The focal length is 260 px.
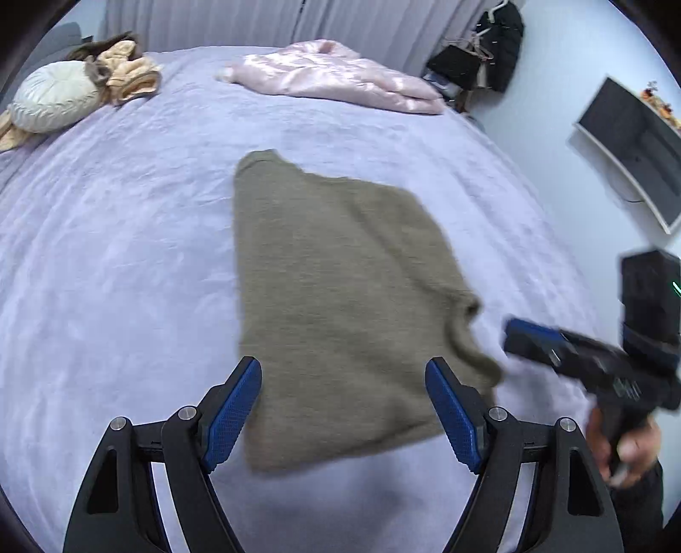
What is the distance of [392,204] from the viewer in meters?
0.262

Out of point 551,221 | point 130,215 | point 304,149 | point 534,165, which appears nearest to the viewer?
point 130,215

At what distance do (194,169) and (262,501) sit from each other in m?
0.342

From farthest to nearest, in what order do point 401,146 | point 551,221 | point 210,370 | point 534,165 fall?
1. point 534,165
2. point 551,221
3. point 401,146
4. point 210,370

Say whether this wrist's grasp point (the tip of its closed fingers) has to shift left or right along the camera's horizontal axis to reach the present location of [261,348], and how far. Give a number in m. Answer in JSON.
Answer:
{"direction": "left", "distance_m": 0.051}

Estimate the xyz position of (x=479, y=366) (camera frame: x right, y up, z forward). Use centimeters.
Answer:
(11.8, -6.5, 19.8)

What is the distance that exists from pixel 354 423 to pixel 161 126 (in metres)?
0.503

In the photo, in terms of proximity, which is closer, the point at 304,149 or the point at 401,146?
the point at 304,149

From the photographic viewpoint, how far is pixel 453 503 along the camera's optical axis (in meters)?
0.147

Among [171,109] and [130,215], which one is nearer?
[130,215]

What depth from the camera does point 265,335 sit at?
0.538 feet

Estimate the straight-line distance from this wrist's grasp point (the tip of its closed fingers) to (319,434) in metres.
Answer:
0.057

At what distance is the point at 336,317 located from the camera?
6.98 inches

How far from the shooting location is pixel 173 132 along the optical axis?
0.294 m

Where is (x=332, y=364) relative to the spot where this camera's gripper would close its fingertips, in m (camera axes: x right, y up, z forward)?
(-0.006, -0.013, 0.033)

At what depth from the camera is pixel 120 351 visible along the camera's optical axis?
0.478 feet

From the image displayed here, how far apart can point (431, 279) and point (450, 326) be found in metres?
0.044

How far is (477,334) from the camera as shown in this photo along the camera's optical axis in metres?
0.244

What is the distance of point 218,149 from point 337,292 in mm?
274

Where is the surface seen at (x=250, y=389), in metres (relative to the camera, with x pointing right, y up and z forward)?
(-0.038, -0.041, 0.098)

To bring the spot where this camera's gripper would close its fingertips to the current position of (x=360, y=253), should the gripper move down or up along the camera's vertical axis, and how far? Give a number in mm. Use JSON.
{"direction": "up", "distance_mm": 65}

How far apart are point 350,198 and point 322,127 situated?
22.0cm

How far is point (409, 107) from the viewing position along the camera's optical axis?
54.4cm

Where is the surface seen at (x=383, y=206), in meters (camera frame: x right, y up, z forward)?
(0.042, 0.085, 0.257)

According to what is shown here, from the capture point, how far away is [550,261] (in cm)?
35.7

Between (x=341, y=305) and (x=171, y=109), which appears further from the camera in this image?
(x=171, y=109)

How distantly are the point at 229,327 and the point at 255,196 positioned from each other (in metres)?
0.123
